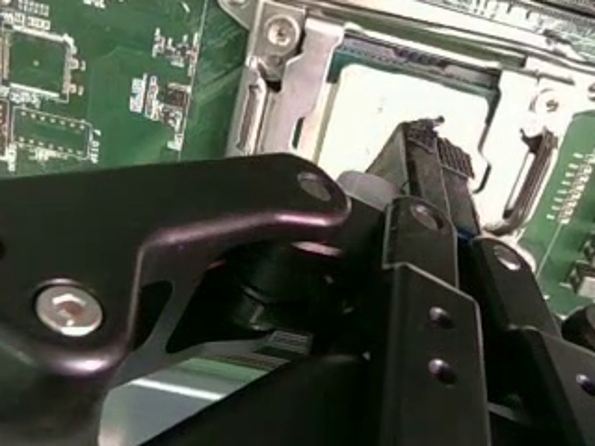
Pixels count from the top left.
<question>Let me check the distance from pixel [224, 283] to pixel [568, 86]. Answer in millimeters.</question>
<answer>About 113 millimeters</answer>
<question>Estimate how far from the lens pixel [331, 110] is. Answer in millimeters.</question>
<answer>About 183 millimeters</answer>
<question>Judging from the image, how far is pixel [528, 409] from pixel [331, 110]? Answer in millimeters.</question>
<answer>About 103 millimeters</answer>
